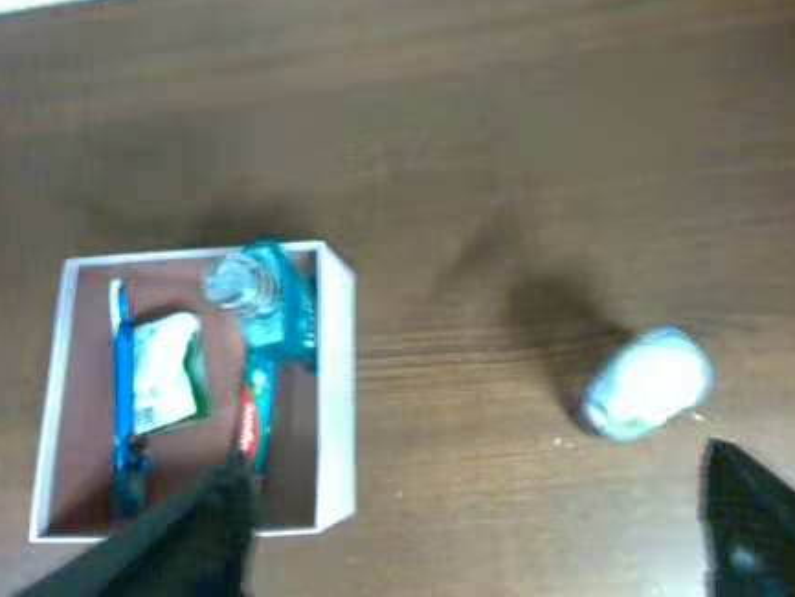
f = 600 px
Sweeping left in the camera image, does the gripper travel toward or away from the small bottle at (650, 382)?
away from
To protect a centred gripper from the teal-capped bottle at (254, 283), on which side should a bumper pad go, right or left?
left
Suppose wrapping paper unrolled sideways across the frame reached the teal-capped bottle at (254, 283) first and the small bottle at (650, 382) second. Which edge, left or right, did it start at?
left
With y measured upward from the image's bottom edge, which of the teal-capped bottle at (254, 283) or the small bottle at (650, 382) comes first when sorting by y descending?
the teal-capped bottle
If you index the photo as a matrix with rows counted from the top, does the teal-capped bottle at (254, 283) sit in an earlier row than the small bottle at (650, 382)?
yes
